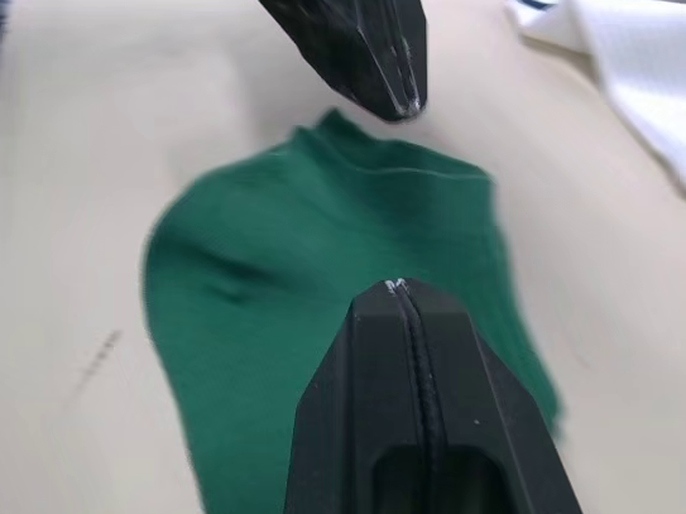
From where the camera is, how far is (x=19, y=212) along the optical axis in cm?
17.4

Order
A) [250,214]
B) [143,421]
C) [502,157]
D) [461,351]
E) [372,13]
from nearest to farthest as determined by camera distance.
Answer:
[461,351] < [372,13] < [143,421] < [250,214] < [502,157]

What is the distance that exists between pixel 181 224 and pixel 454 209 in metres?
0.09

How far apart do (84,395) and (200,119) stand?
0.381 ft

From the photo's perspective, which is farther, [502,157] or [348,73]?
[502,157]

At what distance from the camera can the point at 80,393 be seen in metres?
0.13

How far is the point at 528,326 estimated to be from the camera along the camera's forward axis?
0.14 metres

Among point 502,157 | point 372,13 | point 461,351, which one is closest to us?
point 461,351

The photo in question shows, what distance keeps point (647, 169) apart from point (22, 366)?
215 mm

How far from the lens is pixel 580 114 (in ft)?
0.65

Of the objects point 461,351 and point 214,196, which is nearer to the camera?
point 461,351

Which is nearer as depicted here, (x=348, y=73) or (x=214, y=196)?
(x=348, y=73)

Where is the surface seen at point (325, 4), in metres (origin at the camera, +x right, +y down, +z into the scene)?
(-0.004, -0.054, 0.105)

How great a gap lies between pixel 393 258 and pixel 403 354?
0.08m

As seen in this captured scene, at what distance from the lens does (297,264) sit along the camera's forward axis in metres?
0.14

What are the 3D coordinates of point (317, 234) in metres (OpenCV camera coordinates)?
(-0.007, -0.007, 0.148)

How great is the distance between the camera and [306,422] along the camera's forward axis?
0.06 metres

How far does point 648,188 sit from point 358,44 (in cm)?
12.6

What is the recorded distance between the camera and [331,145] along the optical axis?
17.9 cm

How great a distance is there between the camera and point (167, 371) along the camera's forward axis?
0.439 feet

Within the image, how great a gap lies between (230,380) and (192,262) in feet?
0.12

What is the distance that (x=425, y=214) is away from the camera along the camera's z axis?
0.517ft

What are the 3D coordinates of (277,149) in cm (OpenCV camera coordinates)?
(-2.4, -3.9, 17.9)
